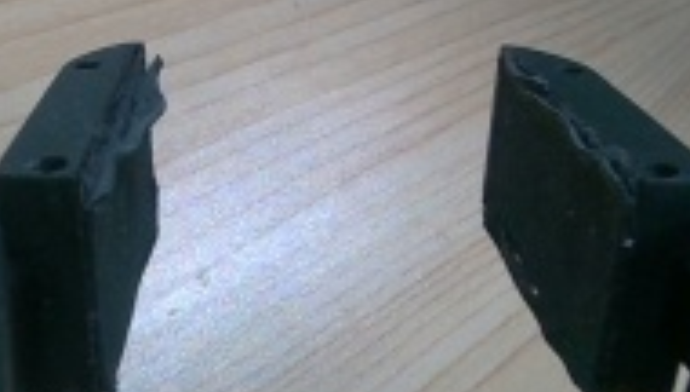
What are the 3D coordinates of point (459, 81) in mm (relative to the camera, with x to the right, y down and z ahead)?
(29, -30, 204)

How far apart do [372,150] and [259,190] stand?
0.031 meters

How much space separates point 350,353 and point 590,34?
5.54 inches

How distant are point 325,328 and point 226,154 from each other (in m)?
0.041

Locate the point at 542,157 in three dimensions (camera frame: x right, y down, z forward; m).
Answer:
(0.023, -0.005, 0.095)

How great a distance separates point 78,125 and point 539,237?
0.184ft

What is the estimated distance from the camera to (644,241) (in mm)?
80

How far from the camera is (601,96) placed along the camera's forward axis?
0.094 meters

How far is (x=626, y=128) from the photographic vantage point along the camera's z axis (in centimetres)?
8.7

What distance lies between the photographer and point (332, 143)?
17.5cm

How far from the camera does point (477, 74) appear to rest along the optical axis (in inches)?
8.20

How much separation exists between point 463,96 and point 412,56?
1.6 centimetres

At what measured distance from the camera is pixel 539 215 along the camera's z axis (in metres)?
0.098

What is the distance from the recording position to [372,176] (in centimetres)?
17.4

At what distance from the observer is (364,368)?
147mm

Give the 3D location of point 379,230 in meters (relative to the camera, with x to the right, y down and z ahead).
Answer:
(0.007, 0.007, 0.166)

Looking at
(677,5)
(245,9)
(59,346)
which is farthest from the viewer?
(677,5)

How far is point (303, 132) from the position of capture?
0.173 metres

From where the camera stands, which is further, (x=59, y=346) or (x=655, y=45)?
(x=655, y=45)

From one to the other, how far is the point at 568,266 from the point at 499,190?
0.020 m

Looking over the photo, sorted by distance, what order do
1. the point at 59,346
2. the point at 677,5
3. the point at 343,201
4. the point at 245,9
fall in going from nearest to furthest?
the point at 59,346
the point at 343,201
the point at 245,9
the point at 677,5

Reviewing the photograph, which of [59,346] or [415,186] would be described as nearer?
[59,346]

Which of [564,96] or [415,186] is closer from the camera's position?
[564,96]
